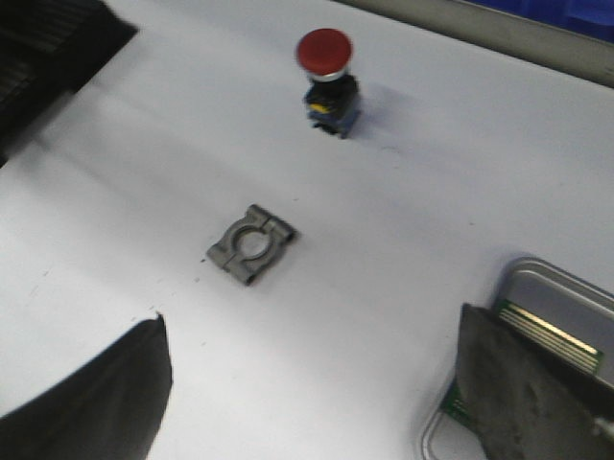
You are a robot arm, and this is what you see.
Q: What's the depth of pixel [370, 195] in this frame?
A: about 0.340 meters
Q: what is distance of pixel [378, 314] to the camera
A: about 0.302 meters
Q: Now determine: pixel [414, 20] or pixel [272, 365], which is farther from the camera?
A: pixel [414, 20]
